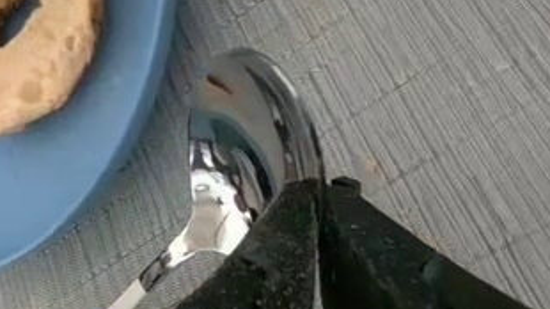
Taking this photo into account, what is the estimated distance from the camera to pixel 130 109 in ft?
0.601

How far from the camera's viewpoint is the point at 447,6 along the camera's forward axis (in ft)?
0.566

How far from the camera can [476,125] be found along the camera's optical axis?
0.166m

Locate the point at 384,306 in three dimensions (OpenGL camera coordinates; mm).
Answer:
(12, -17, -66)

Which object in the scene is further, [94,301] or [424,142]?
[94,301]

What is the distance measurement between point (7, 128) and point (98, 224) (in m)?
0.052

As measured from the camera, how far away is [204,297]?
0.210ft

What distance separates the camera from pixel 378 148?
0.582 ft

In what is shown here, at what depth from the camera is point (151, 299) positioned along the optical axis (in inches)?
8.10

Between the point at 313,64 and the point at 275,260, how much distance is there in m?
0.125

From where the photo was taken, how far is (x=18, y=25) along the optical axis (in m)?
0.240

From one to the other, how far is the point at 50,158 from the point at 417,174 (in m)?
0.142

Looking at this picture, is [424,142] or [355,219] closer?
[355,219]

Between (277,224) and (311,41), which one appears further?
(311,41)

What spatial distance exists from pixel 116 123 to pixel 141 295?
6.4 centimetres

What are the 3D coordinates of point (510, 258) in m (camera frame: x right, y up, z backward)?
(0.063, -0.028, -0.159)

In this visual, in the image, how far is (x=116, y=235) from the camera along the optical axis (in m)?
0.218

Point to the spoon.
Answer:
(224,166)
